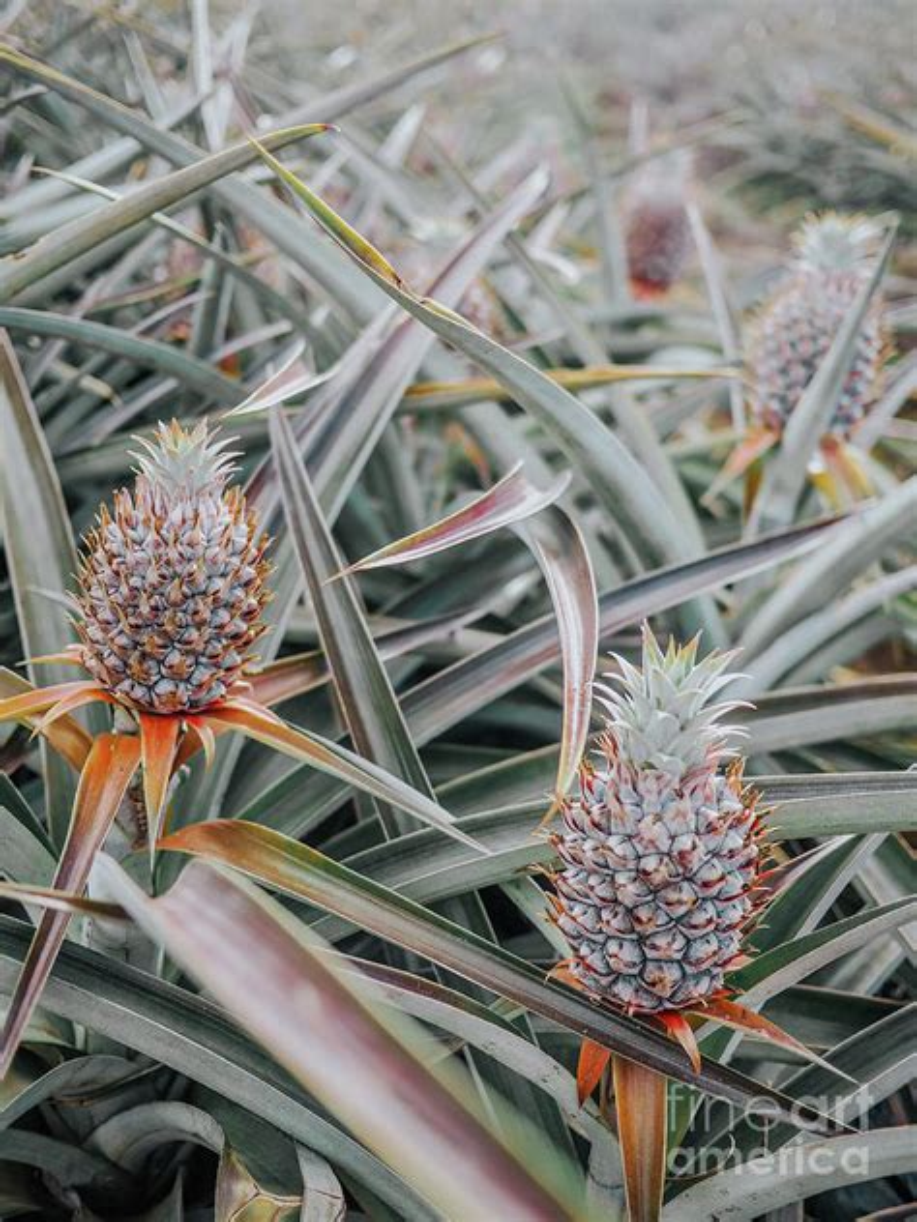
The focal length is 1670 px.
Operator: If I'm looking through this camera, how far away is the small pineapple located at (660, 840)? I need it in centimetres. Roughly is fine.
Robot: About 83 centimeters.
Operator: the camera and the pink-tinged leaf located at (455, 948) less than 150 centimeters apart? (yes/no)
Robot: Yes.
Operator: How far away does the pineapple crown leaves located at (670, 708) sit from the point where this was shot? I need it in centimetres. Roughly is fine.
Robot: About 84 centimeters.
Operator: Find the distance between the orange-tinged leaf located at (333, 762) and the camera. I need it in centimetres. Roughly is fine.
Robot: About 86 centimeters.
